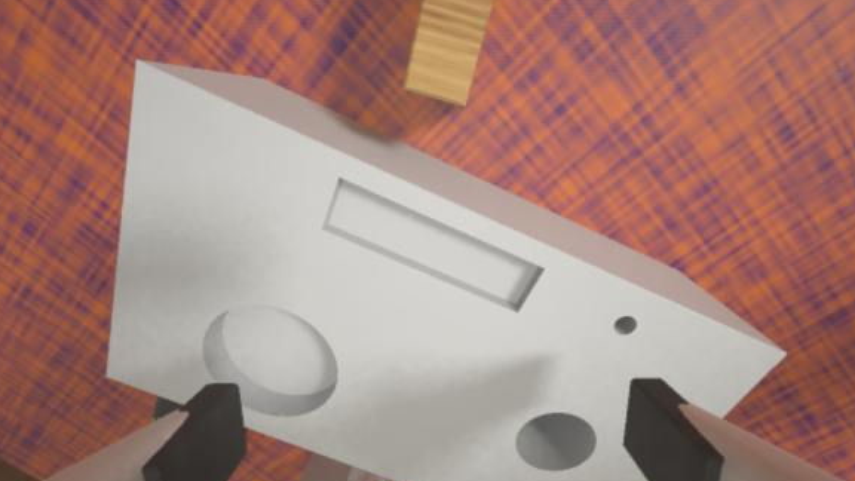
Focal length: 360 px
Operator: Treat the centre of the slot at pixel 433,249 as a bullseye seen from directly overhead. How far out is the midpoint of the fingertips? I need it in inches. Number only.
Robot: 1.3
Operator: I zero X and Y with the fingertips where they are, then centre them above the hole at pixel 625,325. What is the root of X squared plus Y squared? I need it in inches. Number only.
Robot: 2.2
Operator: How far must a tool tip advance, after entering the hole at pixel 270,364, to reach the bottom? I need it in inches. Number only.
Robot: 0.4
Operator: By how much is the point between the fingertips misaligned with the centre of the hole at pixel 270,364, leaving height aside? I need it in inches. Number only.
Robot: 2.4
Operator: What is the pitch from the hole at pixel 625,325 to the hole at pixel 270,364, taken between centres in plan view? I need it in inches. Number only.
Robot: 4.6
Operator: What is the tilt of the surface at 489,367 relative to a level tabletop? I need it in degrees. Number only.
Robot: 0
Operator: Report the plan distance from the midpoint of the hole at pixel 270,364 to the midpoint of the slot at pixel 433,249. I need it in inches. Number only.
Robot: 2.8
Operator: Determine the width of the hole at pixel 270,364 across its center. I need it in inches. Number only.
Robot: 1.9
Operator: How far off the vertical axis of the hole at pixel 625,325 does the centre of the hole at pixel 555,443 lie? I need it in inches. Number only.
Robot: 2.1
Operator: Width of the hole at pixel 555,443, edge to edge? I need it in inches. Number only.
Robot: 1.1
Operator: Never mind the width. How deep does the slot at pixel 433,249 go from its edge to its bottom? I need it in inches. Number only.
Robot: 0.2
